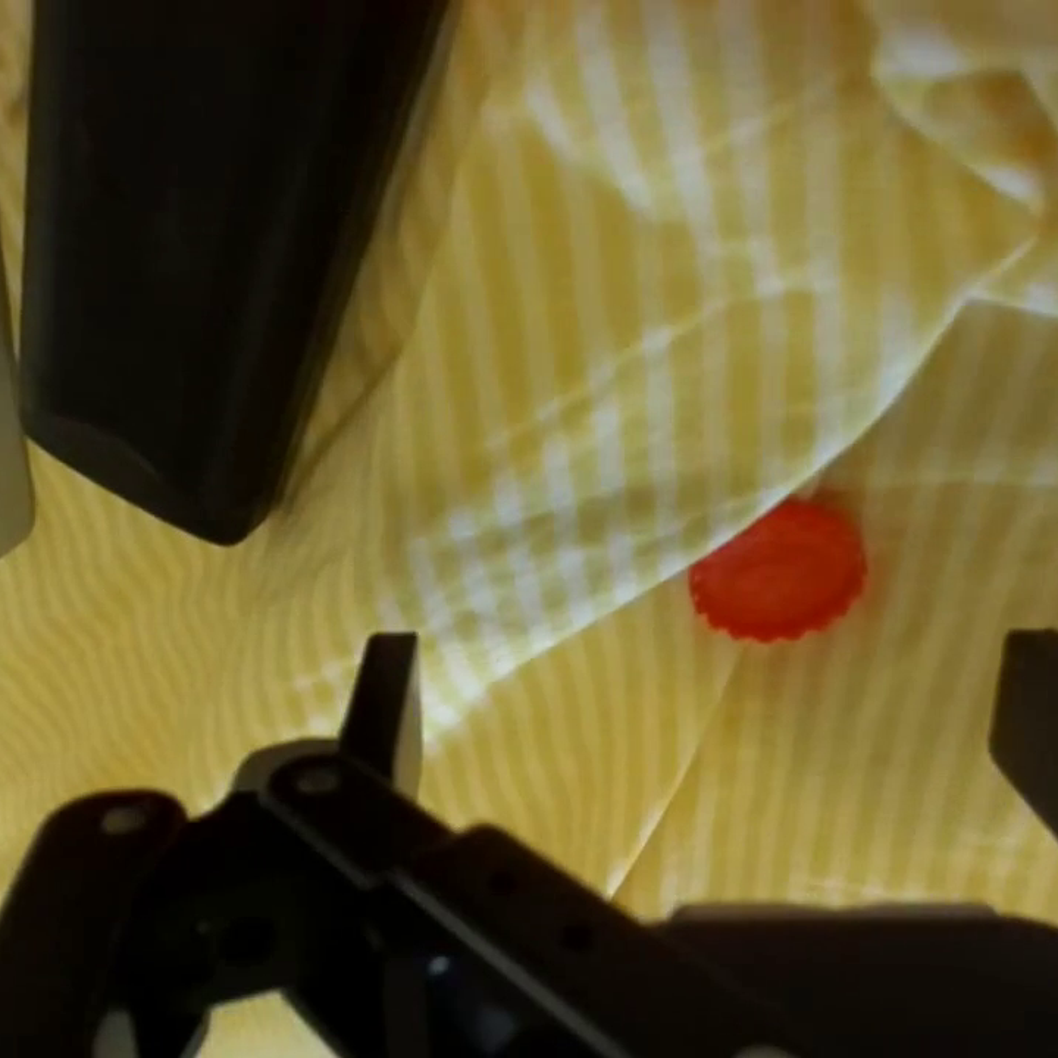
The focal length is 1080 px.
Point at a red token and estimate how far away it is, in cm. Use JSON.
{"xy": [778, 582], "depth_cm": 19.7}
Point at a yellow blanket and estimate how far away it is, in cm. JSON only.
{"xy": [967, 262], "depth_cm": 12.8}
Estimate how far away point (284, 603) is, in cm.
20.3
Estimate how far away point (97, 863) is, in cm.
10.0
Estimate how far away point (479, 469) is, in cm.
16.1
